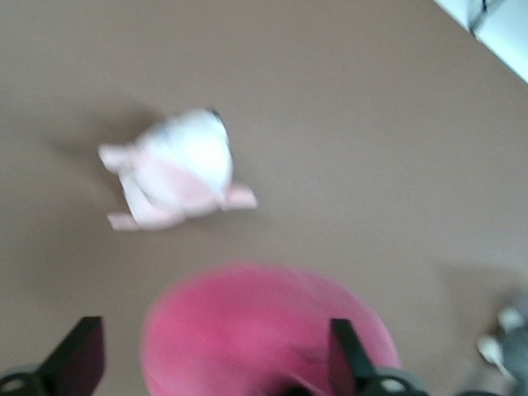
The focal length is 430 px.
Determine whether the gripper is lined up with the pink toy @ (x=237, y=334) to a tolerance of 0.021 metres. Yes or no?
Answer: yes
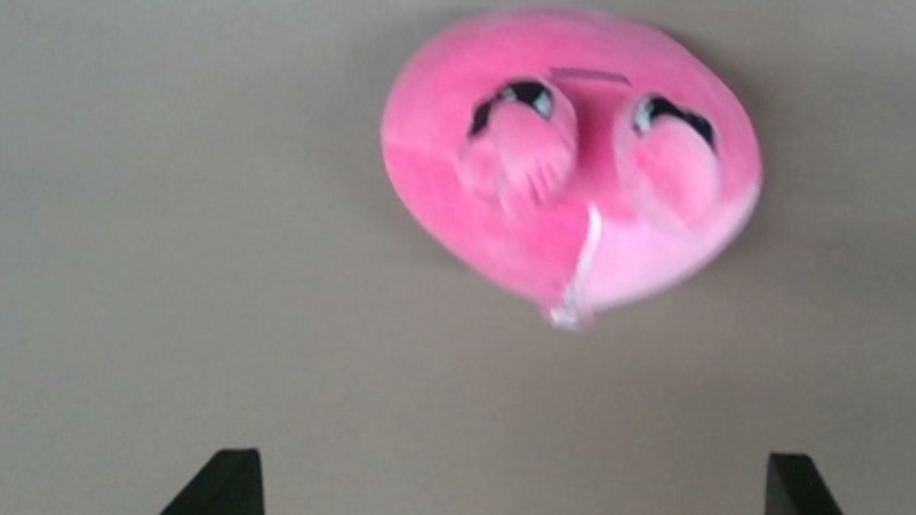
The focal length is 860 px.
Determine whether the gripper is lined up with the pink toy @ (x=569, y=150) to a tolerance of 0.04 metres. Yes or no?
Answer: no
